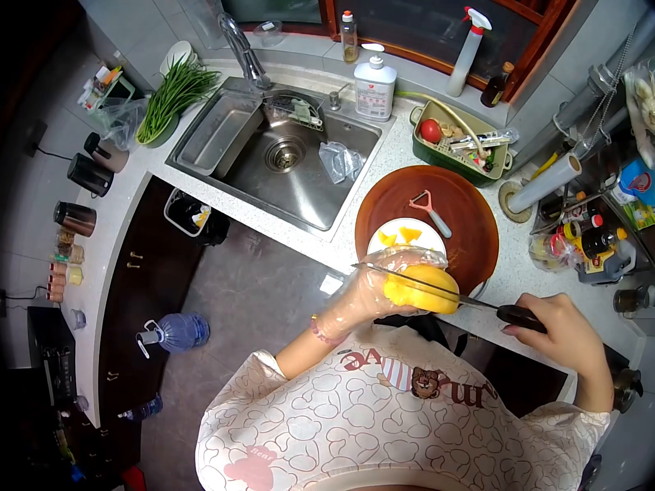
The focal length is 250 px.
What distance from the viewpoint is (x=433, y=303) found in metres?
0.255

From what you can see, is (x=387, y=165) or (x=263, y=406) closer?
(x=263, y=406)

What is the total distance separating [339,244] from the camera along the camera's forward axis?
0.679 m

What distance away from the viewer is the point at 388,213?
642mm

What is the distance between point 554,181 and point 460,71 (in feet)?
1.265

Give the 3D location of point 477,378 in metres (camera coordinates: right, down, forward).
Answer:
(0.174, 0.159, 0.229)

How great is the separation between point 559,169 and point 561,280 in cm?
41.0

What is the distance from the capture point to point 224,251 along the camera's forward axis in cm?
154.0

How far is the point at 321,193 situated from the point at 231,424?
2.817ft

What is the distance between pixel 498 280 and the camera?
1.979ft

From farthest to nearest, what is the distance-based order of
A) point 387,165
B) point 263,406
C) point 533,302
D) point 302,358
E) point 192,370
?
point 192,370 > point 387,165 > point 302,358 > point 263,406 > point 533,302

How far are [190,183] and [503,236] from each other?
104.7 centimetres

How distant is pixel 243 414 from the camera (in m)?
0.198

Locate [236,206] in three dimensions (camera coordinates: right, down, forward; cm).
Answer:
(-28.4, -12.2, 73.7)

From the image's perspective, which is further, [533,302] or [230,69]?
[230,69]

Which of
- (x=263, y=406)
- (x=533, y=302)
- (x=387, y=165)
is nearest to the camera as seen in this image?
(x=533, y=302)

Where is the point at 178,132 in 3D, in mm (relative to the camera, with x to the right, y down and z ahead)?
(-645, -477, 854)

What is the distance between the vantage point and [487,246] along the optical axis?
23.09 inches

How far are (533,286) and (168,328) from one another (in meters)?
1.658

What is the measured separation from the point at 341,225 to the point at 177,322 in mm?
1134

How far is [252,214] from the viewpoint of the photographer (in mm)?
726

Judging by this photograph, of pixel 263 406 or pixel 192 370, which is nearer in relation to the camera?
pixel 263 406

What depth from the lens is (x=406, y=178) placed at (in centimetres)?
65.6
